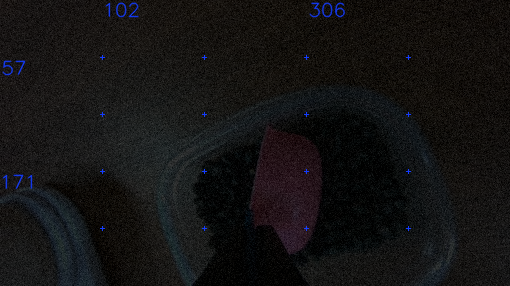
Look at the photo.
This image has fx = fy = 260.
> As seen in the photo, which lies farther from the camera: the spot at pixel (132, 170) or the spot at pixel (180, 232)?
The spot at pixel (132, 170), it's more distant.
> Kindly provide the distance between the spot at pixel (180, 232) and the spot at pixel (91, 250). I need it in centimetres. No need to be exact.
They're about 19 cm apart.
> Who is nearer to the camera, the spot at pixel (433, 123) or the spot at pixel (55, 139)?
The spot at pixel (433, 123) is closest.
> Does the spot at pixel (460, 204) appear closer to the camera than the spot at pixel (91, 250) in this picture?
yes
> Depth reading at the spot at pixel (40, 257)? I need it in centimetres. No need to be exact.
The camera is 25 cm from the spot at pixel (40, 257).
